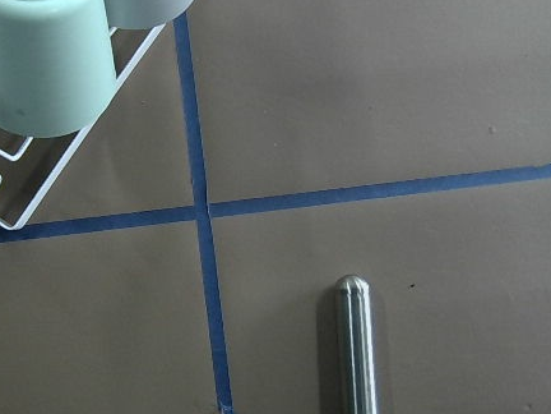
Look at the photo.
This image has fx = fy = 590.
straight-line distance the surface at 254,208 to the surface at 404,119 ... 0.120 m
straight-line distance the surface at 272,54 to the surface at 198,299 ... 0.173 m
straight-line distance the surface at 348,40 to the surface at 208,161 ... 0.127 m
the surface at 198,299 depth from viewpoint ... 0.393 m
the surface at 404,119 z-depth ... 0.414 m
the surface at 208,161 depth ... 0.397 m
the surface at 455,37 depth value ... 0.420 m
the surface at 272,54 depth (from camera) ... 0.405 m
